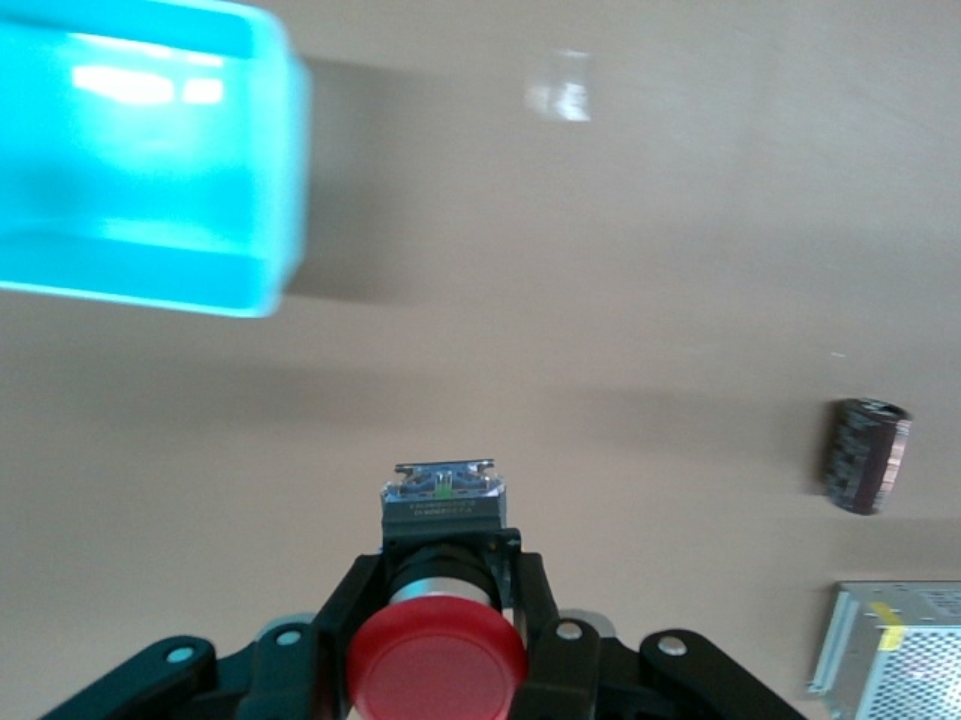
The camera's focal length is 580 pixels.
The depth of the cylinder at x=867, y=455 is 31.5 centimeters.
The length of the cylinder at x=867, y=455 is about 6.3 centimeters.
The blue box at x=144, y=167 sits 27.1 centimeters from the camera.
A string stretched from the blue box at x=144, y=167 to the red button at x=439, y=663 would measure 26.4 centimeters.
